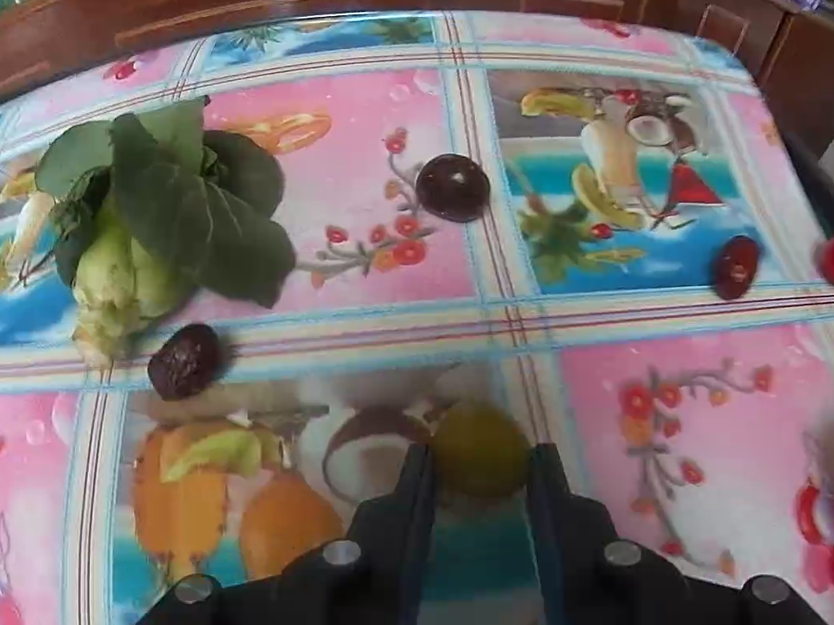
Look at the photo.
Which of the dark fruit near (186, 363) or the green fruit near (479, 446) does not have the other one to its left, from the camera's view?
A: the green fruit B: the dark fruit
B: the dark fruit
Which arrow key, left or right, moves a cursor on this image from the green fruit near (479, 446) toward the dark fruit near (186, 363)?
A: right B: left
B: left
